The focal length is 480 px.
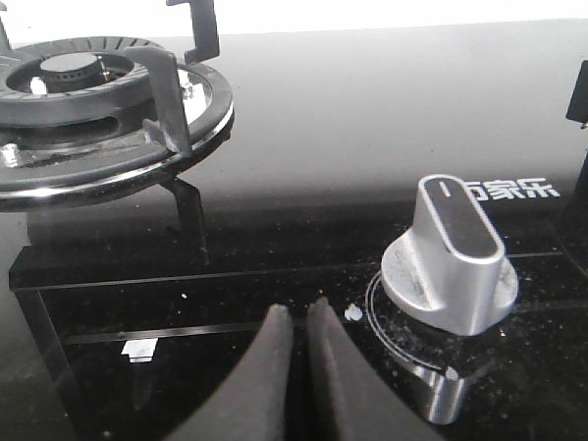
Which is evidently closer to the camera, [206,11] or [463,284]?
[463,284]

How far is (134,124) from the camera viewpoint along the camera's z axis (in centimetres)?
28.3

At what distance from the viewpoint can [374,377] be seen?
3.04 inches

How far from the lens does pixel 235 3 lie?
549mm

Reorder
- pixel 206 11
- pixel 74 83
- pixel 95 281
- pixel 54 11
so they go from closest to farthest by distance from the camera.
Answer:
pixel 95 281 < pixel 74 83 < pixel 206 11 < pixel 54 11

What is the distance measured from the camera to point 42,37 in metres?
0.540

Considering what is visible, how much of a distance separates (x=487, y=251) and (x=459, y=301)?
18 mm

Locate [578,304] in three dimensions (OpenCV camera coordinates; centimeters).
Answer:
(10.3, 3.0, 17.7)

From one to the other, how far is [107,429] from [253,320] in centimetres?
5.6

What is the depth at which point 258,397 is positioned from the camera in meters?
0.073

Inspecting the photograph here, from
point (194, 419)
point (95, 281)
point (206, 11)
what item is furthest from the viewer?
point (206, 11)

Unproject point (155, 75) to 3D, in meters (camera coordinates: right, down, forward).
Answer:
(-0.066, -0.069, 0.229)

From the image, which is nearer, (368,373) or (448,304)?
(368,373)

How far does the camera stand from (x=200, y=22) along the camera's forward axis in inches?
13.30

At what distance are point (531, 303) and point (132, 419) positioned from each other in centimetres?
14.0

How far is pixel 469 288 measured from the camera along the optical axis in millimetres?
144

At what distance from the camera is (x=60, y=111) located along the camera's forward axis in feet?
0.868

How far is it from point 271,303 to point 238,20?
1.524ft

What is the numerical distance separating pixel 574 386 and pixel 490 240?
53mm

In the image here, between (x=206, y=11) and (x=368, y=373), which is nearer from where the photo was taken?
(x=368, y=373)

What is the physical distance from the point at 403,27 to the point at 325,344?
0.517m

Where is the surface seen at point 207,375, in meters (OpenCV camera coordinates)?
(-0.028, 0.049, 0.158)

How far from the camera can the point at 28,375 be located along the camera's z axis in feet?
0.532
